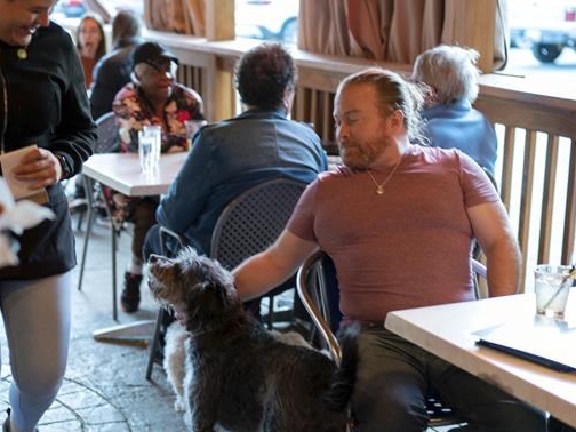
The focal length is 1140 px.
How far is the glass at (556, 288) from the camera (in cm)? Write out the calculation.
Edge pixels: (553, 265), (553, 318)
Physical span ≈ 12.1 cm
Span in pixels = 318 - 265 = 53 px
Depth = focal length × physical span / span in pixels = 1140 × 12.1 / 53 = 260.3 cm
